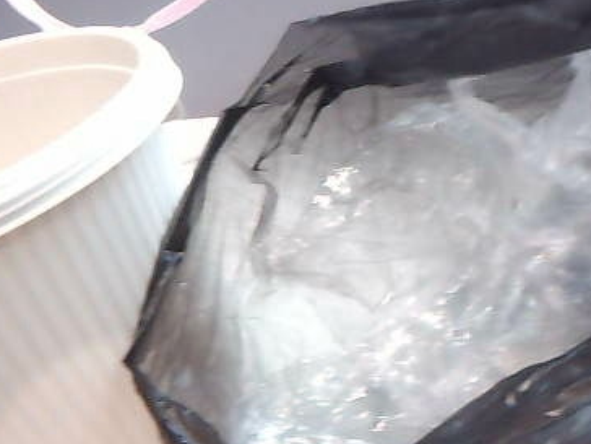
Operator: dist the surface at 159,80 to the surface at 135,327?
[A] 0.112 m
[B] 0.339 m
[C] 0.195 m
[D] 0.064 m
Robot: [A]
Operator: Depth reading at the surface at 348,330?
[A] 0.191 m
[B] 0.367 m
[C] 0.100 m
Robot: [B]
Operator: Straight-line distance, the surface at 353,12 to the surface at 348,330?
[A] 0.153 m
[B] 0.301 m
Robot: [A]
